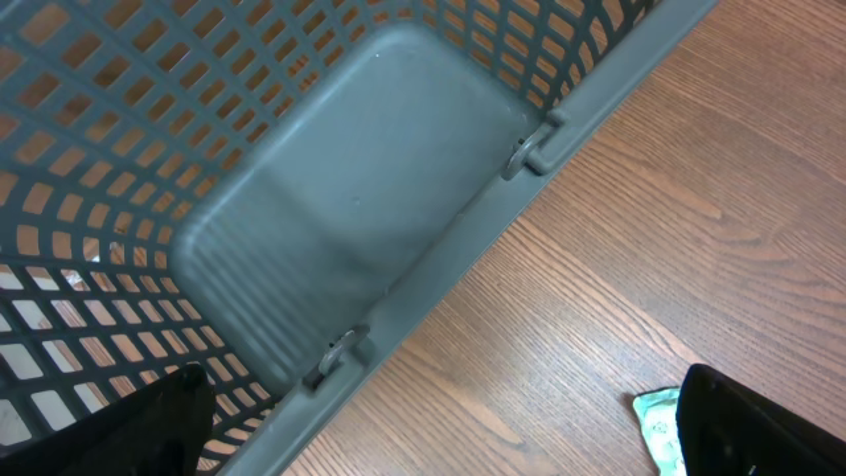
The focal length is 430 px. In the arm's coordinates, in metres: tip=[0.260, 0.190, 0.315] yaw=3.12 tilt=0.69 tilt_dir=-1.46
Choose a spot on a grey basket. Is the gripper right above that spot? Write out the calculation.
Grey basket: at (278, 158)
Spot straight below the gripper: (459, 353)
Offset right in the image: about -0.187 m
Offset up in the image: about 0.195 m
Image right, in the arm's axes = (cos(yaw), sin(yaw)) = (cos(3.12), sin(3.12)) = (-1.000, 0.022)
Image up, in the arm's axes = (-sin(yaw), cos(yaw)) = (-0.022, -1.000)
Move = offset right * image right + offset up * image up = -0.187 * (-1.000, 0.022) + 0.195 * (-0.022, -1.000) = (0.183, -0.199) m
Target = tip + move = (0.260, 0.190) + (0.183, -0.199) = (0.443, -0.009) m
Length of the move = sqrt(0.183^2 + (-0.199)^2) = 0.270 m
Lined up (within 0.02 m)? 0.270 >= 0.02, so no
